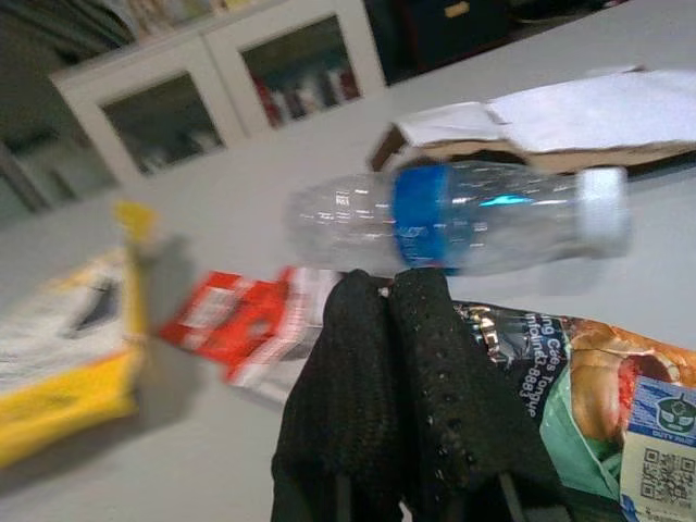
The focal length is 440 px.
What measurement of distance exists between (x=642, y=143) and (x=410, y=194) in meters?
0.136

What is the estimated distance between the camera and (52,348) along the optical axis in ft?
0.786

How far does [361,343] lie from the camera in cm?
7.0

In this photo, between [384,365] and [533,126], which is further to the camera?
[533,126]

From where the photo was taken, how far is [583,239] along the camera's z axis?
0.671 ft

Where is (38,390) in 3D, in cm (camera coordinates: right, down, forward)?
(-14.4, 6.0, 20.4)

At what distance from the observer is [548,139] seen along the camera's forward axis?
0.872ft

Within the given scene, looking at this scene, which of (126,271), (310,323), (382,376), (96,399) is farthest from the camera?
(126,271)

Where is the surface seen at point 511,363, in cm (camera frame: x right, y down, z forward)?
(3.8, 2.4, 10.3)

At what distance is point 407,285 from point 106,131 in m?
1.210

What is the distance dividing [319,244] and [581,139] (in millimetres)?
165

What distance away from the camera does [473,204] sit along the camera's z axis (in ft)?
0.680

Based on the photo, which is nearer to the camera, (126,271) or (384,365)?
(384,365)

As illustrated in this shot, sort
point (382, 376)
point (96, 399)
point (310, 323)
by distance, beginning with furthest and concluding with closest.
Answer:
point (310, 323) → point (96, 399) → point (382, 376)

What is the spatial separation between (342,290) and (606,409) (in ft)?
0.209

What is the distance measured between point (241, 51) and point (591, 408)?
1114mm

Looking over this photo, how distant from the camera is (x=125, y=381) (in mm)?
191

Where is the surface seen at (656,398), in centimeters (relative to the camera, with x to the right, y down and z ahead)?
(6.6, 3.0, 9.5)

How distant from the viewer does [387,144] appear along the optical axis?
0.319 m

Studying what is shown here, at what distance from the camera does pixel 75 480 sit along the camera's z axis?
7.63 inches

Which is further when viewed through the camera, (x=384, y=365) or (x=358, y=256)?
(x=358, y=256)

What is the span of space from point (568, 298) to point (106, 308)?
0.252 m

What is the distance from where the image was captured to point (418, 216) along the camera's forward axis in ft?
0.683
